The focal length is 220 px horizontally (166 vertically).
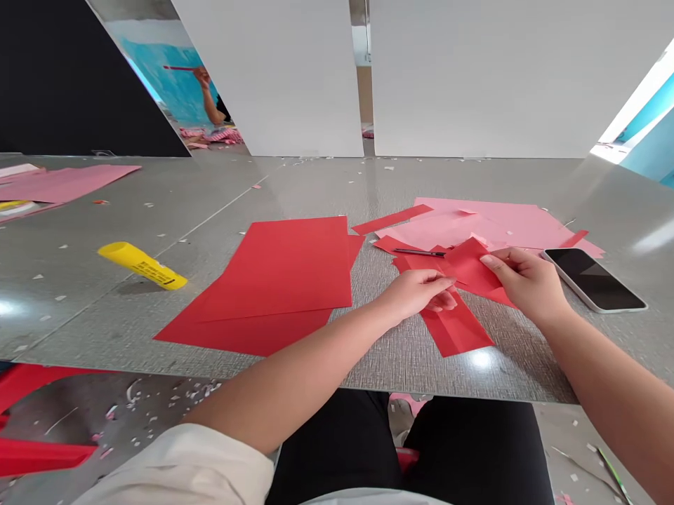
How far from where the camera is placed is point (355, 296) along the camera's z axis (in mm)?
332

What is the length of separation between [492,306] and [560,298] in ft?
0.352

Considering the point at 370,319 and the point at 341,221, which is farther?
the point at 341,221

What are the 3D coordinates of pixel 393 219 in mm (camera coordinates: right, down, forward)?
(127, -99, 481)

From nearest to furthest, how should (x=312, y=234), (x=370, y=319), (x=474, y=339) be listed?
1. (x=370, y=319)
2. (x=474, y=339)
3. (x=312, y=234)

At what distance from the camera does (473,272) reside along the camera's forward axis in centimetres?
23.0

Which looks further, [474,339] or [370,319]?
[474,339]

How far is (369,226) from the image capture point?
1.553 ft

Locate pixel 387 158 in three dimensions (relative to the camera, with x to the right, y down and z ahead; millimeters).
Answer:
(196, -485, 841)

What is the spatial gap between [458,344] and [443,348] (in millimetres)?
20

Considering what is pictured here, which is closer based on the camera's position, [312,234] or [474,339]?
[474,339]

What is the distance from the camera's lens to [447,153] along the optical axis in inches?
29.49

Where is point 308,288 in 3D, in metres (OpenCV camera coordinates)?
(-0.042, 0.074, 0.358)

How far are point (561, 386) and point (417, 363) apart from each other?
0.155 m

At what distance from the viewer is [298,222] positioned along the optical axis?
52.6cm

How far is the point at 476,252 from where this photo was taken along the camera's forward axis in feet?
0.768

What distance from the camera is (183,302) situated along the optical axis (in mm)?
387

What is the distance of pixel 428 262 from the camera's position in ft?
1.165

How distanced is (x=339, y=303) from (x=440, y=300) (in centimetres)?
14.4

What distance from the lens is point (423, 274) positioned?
256mm

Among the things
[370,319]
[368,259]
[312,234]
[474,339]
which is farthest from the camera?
[312,234]

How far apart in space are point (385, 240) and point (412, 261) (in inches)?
3.45

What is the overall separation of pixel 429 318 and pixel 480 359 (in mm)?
82
